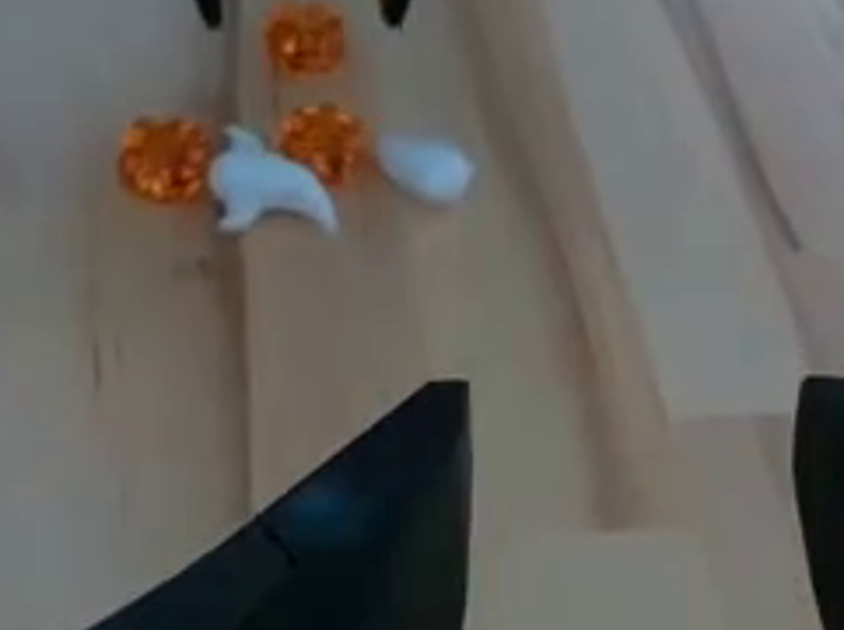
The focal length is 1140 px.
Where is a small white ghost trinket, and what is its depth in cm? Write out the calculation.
Position in the image: (429, 169)
Endpoints: (377, 153), (470, 184)
Size in pixels = sqrt((470 - 377)^2 + (184 - 153)^2) = 98 px
Actual size: about 2.6 cm
Depth = focal length * actual size / size in pixels = 1140 * 2.6 / 98 = 30.2 cm
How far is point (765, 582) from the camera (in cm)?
23.6
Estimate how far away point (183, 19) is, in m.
0.33
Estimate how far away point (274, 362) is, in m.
0.25
